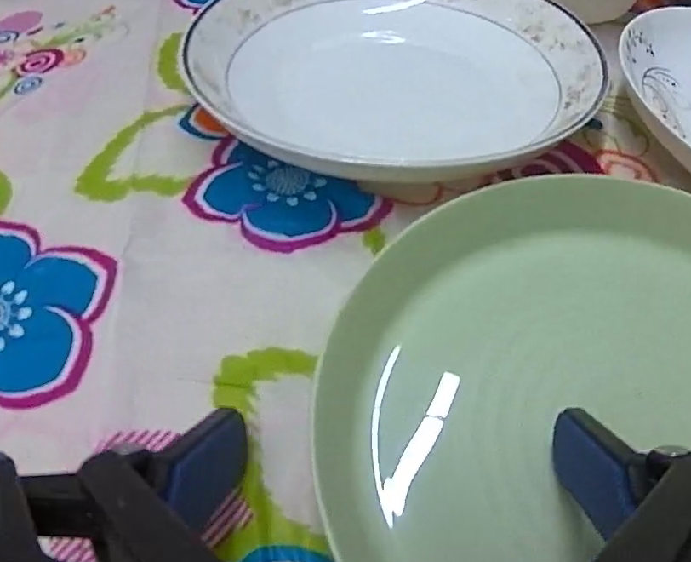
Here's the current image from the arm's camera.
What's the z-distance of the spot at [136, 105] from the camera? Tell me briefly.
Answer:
Estimated at 26.7 cm.
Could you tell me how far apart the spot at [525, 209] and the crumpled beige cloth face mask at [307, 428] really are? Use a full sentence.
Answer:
I don't see the crumpled beige cloth face mask anywhere in the frame.
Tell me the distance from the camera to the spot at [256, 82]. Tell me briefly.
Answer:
It's about 26.0 cm away.
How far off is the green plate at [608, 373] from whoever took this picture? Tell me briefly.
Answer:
Roughly 17.7 cm.
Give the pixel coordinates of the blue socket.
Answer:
The camera can't see the blue socket from here.
